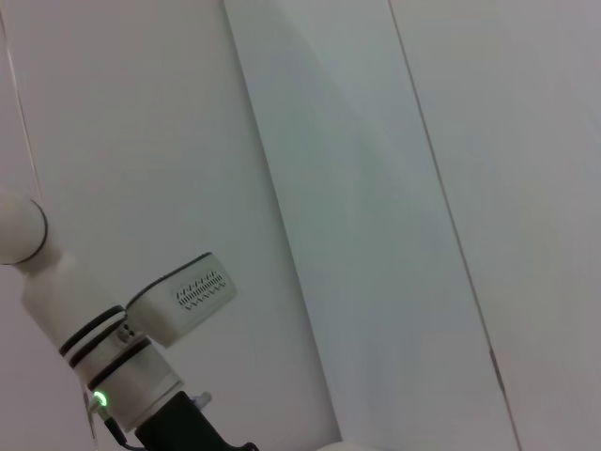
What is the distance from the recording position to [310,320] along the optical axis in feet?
3.37

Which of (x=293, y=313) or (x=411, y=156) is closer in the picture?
(x=411, y=156)

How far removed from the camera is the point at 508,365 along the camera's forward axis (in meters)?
0.63

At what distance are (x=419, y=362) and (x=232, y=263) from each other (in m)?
0.38

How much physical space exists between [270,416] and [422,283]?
426 mm

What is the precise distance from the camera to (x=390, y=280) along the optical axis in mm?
785

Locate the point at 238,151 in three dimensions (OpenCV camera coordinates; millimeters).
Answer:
(-122, -135, 1019)

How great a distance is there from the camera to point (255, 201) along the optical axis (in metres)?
1.03

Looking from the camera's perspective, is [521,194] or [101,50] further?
[101,50]

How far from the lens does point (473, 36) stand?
0.60 meters

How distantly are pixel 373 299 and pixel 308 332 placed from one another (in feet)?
0.84

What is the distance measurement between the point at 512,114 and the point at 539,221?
111 mm

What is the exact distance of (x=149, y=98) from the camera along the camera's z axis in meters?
0.91

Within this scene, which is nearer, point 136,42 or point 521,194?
point 521,194

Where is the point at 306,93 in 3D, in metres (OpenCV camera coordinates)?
(0.000, -0.202, 0.862)

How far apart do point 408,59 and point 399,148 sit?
0.356 feet

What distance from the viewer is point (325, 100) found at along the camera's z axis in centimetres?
82.8

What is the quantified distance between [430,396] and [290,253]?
1.286ft

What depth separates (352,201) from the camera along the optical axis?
2.718 feet

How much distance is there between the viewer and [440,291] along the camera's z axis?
27.64 inches

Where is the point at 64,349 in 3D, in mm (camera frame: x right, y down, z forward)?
(-193, 98, 457)
